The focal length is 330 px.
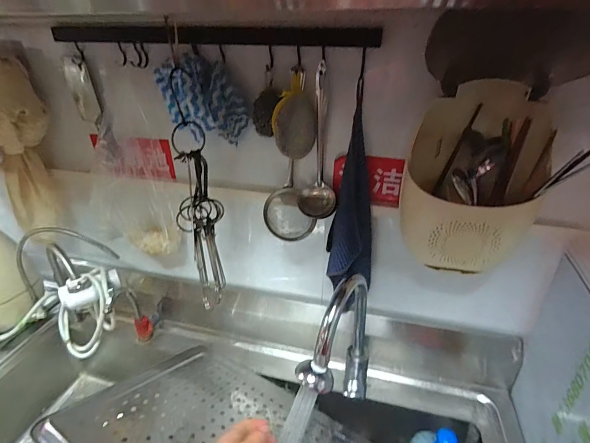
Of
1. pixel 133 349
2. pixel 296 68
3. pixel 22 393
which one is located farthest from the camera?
pixel 133 349

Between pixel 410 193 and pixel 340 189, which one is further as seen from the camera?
pixel 340 189

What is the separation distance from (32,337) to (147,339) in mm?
271

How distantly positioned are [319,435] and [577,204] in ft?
3.269

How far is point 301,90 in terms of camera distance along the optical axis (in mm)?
529

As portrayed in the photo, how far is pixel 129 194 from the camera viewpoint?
0.683 m

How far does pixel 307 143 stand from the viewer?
1.837 ft

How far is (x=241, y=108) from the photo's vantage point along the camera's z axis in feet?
1.795

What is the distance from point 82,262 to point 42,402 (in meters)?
0.348

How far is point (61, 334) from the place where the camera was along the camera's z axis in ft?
2.622

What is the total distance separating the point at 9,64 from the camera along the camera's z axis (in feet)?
2.027

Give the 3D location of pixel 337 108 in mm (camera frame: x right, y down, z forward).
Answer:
(71, -191, 557)

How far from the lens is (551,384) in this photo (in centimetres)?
55.6

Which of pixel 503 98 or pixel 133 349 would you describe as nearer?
pixel 503 98

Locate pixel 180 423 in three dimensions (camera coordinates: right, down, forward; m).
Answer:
(-0.183, 0.322, 0.529)

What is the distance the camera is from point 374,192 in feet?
1.956

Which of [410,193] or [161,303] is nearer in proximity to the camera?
[410,193]

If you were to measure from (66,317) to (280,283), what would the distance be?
53.8 cm

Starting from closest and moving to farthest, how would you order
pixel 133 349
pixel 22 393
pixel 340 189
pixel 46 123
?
pixel 340 189 < pixel 46 123 < pixel 22 393 < pixel 133 349

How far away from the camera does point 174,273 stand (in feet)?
2.753

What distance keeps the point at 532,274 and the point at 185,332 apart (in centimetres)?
73.6

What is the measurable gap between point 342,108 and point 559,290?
454 millimetres

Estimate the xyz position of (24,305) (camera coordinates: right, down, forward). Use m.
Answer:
(-0.665, 0.207, 0.815)
